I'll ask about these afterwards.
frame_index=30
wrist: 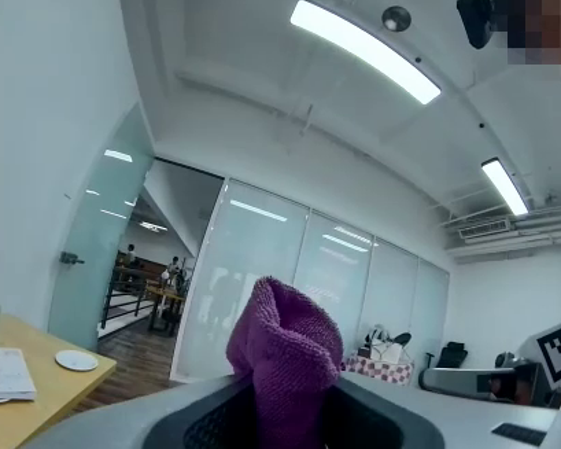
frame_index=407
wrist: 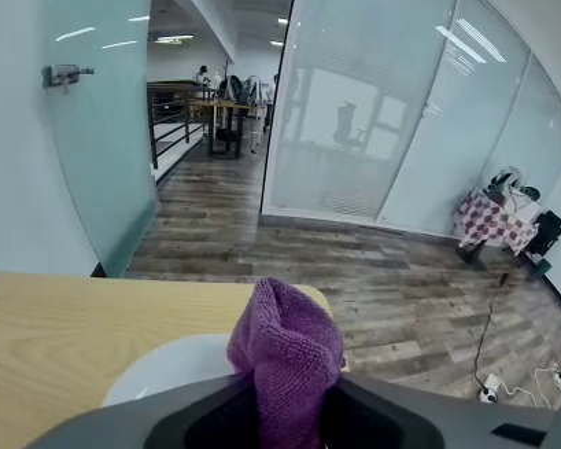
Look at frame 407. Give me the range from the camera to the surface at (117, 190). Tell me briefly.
1.02 meters, roughly.

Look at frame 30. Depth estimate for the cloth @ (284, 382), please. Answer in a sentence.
It's 0.07 meters away.

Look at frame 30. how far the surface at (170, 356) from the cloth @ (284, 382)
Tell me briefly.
Roughly 3.16 meters.

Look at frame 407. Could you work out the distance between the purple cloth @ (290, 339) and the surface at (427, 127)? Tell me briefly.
About 2.09 meters apart.

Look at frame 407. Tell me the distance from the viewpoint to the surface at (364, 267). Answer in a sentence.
It's 1.43 meters away.

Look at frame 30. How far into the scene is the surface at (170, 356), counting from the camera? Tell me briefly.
Approximately 2.27 meters.

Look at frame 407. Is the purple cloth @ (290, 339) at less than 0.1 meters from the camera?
yes

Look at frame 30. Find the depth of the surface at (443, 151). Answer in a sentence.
It's about 2.45 meters away.

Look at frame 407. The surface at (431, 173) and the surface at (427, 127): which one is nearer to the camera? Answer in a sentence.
The nearer one is the surface at (427, 127).

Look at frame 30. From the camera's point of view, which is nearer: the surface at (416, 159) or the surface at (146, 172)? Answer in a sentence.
The surface at (146, 172) is nearer.

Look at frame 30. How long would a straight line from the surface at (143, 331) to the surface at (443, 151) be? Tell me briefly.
Around 5.43 meters.

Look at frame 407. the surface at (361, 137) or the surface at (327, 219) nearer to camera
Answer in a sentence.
The closer one is the surface at (361, 137).

